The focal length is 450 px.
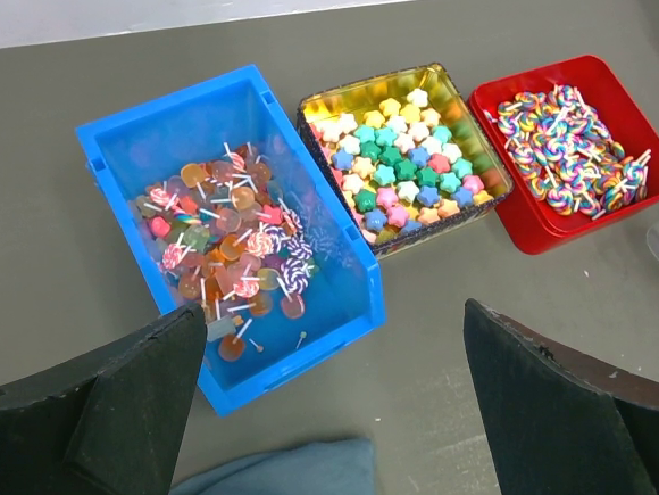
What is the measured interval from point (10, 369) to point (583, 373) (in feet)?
1.442

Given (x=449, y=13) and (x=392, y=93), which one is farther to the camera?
(x=449, y=13)

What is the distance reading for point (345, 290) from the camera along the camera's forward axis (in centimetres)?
38.7

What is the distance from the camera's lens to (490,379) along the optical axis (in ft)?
0.398

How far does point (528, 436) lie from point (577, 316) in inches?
16.51

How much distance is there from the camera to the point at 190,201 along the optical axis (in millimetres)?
415

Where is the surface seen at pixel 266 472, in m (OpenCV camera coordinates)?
(-0.050, 0.178, 0.347)

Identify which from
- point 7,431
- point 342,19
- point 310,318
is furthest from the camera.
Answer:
point 342,19

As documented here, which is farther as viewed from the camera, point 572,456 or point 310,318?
point 310,318

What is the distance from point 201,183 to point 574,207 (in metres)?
0.398

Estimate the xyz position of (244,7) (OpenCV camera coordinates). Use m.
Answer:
(-0.100, -0.283, 0.525)

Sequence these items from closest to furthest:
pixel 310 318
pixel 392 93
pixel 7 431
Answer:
1. pixel 7 431
2. pixel 310 318
3. pixel 392 93

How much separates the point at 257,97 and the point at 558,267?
0.354 meters

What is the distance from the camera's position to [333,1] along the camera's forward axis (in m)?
0.555

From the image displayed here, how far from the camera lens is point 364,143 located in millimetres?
477

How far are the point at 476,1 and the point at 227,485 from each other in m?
0.643

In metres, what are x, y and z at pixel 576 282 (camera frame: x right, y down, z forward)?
(0.264, 0.038, 0.470)

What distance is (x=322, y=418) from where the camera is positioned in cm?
39.0

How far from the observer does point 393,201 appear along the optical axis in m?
0.458

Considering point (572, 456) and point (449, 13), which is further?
point (449, 13)

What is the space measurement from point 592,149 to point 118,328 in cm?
54.3

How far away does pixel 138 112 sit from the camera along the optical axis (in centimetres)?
34.7

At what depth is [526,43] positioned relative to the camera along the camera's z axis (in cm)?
58.5
